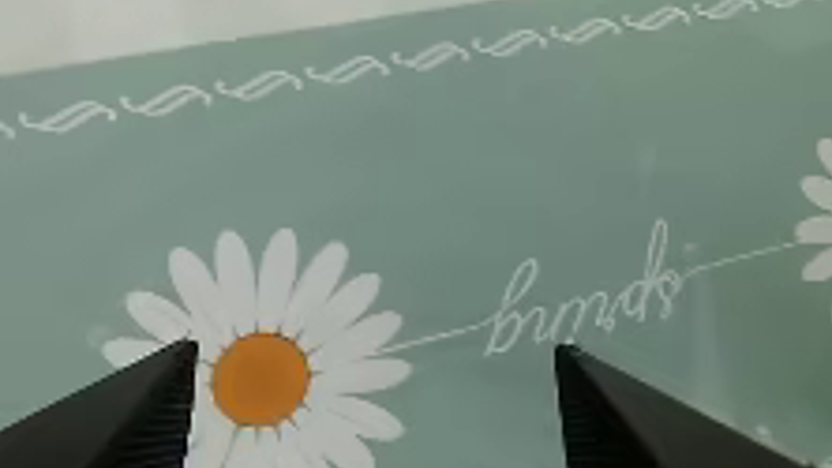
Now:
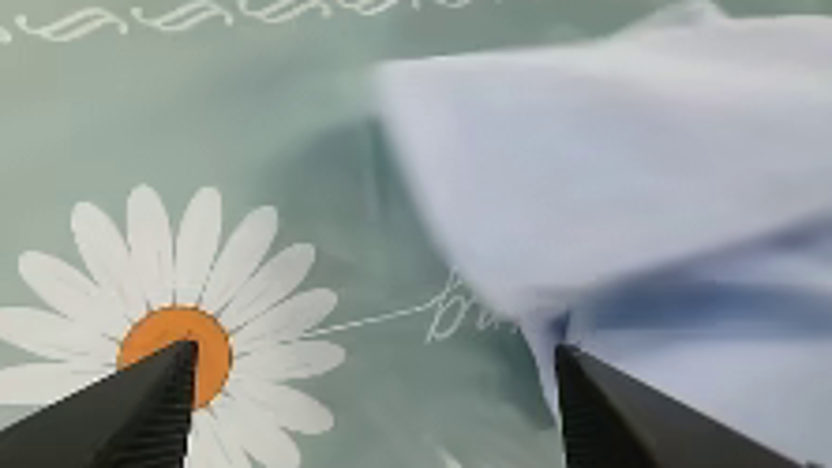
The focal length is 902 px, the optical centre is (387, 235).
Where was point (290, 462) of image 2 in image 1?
[365, 466]
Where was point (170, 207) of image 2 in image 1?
[252, 248]
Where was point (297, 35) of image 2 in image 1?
[358, 92]
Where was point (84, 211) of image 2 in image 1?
[179, 255]
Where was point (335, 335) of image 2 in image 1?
[400, 352]
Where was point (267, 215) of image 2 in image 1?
[337, 250]
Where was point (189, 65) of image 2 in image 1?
[264, 125]
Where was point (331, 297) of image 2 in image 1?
[396, 319]
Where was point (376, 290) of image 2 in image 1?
[437, 313]
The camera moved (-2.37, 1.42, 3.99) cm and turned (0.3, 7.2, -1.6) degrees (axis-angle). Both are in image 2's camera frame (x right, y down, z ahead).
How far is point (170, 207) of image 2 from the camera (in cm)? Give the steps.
Same point in image 1: (252, 248)
Lens distortion: small
Corrected for the turn = (252, 248) rotated by (-0.3, -7.2, 1.6) degrees = (133, 248)
Parallax in y = 248 - 207 = 41 px
Pixels from centre = 248 - 235 = 13 px
Depth = (focal length × move down - pixels from centre × move ahead) / parallax = (902 × 1.42 - 13 × 3.99) / 41 = (1280.84 - 51.87) / 41 = 1228.97 / 41 = 30.0 cm
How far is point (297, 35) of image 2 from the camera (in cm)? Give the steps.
Same point in image 1: (358, 92)
Lens distortion: small
Corrected for the turn = (358, 92) rotated by (-0.3, -7.2, 1.6) degrees = (248, 93)
Parallax in y = 93 - 35 = 58 px
Pixels from centre = 93 - 235 = -142 px
Depth = (focal length × move down - pixels from centre × move ahead) / parallax = (902 × 1.42 - (-142) × 3.99) / 58 = (1280.84 - (-566.58)) / 58 = 1847.42 / 58 = 31.9 cm
